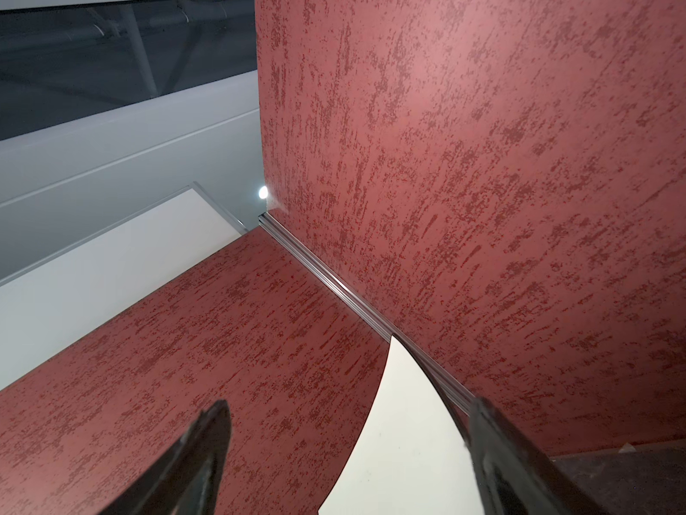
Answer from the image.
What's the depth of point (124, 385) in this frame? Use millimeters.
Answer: 625 millimeters.
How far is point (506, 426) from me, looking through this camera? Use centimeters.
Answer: 8 centimeters.
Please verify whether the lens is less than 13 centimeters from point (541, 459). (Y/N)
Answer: Y.
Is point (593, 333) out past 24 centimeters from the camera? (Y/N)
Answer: Y.
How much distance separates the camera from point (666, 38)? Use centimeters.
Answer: 25 centimeters.
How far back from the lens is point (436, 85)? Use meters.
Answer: 0.39 meters.
